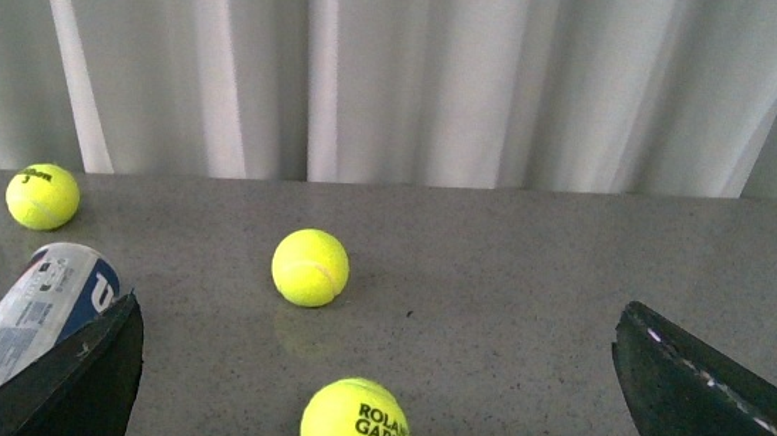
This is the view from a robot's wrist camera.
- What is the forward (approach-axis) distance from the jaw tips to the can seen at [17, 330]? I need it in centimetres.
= 20.2
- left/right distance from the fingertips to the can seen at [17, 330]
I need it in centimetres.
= left 21.4
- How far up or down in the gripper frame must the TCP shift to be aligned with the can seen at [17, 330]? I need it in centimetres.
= down 20.3
